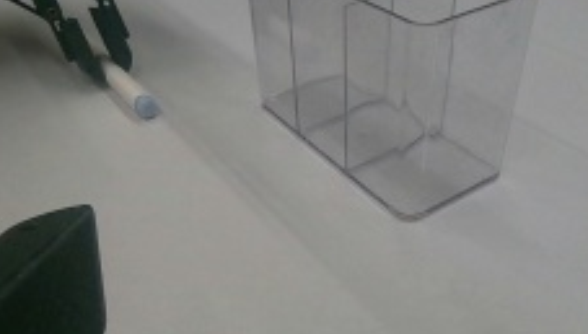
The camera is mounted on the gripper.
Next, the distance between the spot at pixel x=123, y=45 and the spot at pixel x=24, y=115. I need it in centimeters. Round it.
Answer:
7 centimeters
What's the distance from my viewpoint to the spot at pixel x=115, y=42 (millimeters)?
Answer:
347 millimeters
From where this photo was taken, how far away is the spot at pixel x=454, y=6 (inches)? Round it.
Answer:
10 inches
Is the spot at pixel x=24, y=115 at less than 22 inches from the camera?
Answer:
yes
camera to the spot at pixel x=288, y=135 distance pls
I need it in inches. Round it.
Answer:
12 inches
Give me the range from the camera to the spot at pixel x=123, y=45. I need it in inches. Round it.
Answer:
14 inches
